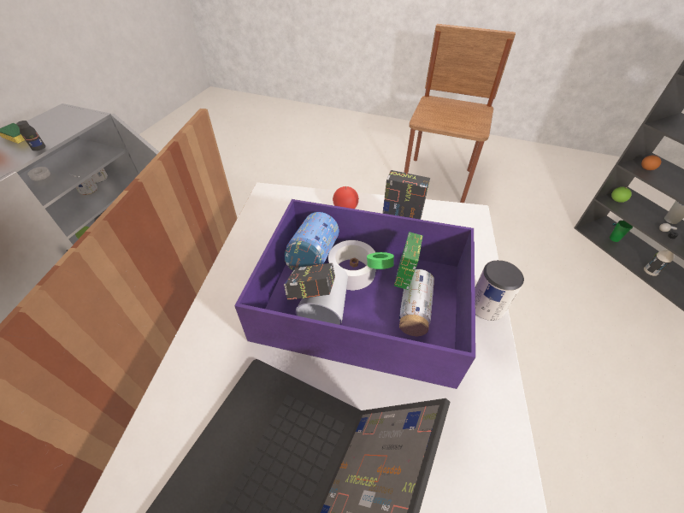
1. Under 40 inches from the camera, the surface at (38,310)?
a. No b. Yes
b
2. Is the can @ (497,289) farther from the camera than the surface at (432,425), or is it the other way around?
a. the surface at (432,425) b. the can @ (497,289)
b
3. Could you estimate how far the jar @ (417,304) is from the camera?
a. 38 inches b. 27 inches
b
4. Need depth of the box @ (310,281) from the camera.
a. 24 inches b. 12 inches c. 6 inches
a
5. Say which is more distant from the camera: the surface at (451,144) or the surface at (362,201).
a. the surface at (362,201) b. the surface at (451,144)
b
6. The surface at (276,347) is how far from the camera?
a. 6 inches b. 27 inches c. 13 inches
b
7. How far is the surface at (504,161) from where the picture was taken?
a. 102 inches b. 195 inches
a
